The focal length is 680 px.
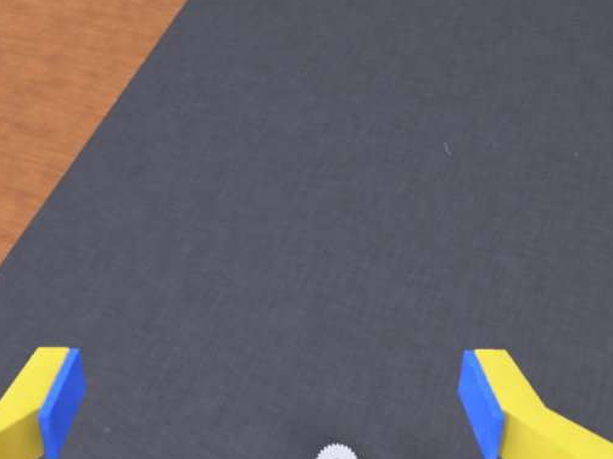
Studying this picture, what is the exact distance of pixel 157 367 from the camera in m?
0.377

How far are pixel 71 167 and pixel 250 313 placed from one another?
0.182 m

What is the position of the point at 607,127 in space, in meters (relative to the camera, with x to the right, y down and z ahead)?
(0.182, -0.062, 0.421)

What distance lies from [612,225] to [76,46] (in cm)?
176.2

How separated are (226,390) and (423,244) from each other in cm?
14.0

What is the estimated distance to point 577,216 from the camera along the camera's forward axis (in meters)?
0.391

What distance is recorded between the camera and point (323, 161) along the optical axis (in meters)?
0.440

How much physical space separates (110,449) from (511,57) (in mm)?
353

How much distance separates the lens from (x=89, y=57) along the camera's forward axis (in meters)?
1.833

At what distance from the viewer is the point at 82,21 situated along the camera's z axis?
1.925m

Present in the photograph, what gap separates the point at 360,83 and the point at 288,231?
0.127 meters

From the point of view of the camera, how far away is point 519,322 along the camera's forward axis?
14.20 inches

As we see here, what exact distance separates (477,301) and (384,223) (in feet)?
0.238

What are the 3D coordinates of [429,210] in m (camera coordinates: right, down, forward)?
(0.073, -0.011, 0.407)

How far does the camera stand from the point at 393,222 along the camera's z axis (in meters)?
0.407

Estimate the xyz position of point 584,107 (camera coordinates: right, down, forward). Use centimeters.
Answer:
(17.3, -7.6, 43.2)

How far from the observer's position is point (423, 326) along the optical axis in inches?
14.45

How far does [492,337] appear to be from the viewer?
358 millimetres
